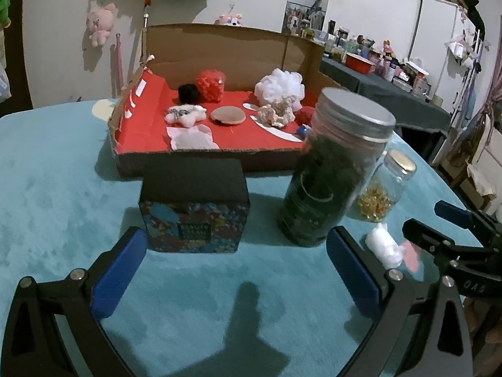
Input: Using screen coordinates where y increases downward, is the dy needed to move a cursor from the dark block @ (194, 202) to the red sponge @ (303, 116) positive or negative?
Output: negative
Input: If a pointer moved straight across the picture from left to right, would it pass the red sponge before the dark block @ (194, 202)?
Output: no
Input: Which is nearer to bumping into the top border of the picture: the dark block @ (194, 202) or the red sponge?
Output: the red sponge
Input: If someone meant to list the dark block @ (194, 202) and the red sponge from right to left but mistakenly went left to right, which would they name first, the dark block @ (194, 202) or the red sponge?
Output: the dark block
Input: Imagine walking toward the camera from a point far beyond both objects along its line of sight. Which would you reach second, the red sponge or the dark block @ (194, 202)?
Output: the dark block
